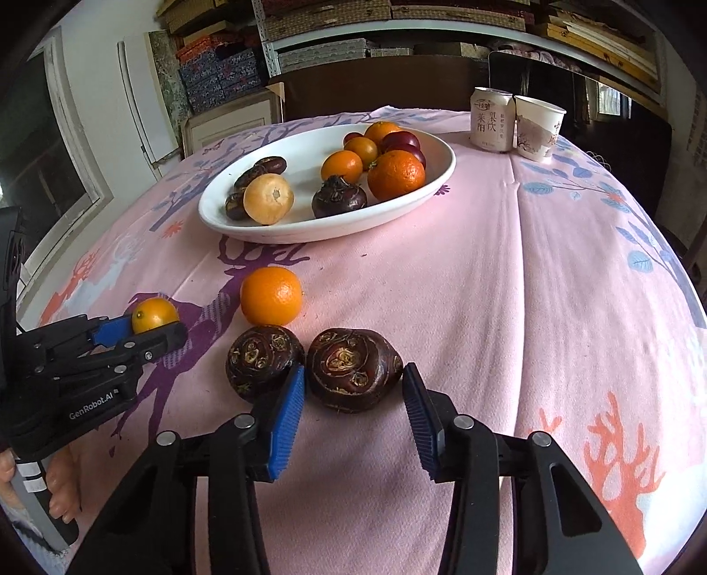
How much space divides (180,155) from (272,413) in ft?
5.521

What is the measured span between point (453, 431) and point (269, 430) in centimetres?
5.5

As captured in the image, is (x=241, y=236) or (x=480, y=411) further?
(x=241, y=236)

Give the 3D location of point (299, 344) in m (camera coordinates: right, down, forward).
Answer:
(-0.027, 0.021, 0.130)

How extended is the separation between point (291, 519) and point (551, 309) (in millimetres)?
174

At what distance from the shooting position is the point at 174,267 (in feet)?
0.712

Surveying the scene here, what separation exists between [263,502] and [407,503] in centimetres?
6.3

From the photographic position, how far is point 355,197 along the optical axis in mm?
185

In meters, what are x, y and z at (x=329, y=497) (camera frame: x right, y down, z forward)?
(-0.011, 0.082, 0.092)

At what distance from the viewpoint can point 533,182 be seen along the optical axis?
0.743 ft

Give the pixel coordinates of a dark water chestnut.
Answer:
(354, 369)

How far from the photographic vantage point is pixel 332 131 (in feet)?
1.040

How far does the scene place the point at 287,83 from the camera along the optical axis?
2.896ft

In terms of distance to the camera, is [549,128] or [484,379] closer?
[484,379]

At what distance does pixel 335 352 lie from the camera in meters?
0.117

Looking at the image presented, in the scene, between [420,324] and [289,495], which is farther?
[420,324]

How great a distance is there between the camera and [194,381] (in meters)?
0.139

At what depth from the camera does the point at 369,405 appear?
4.28 inches
